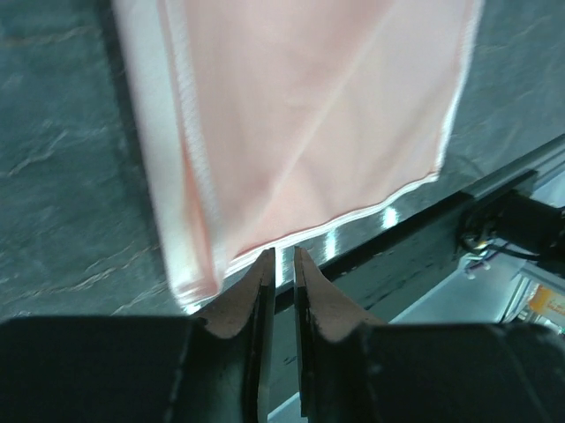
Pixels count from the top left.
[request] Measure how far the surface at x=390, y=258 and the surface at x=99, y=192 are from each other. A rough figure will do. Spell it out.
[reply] two hundred sixty-one millimetres
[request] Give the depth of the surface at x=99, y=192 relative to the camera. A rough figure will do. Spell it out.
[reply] one hundred thirty-eight millimetres
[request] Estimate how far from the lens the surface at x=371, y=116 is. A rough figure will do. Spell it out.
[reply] two hundred nineteen millimetres
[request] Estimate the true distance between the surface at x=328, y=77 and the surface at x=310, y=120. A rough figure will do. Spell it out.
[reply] twenty-five millimetres
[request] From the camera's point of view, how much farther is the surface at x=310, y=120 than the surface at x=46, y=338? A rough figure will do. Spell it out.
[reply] one hundred fifty-six millimetres
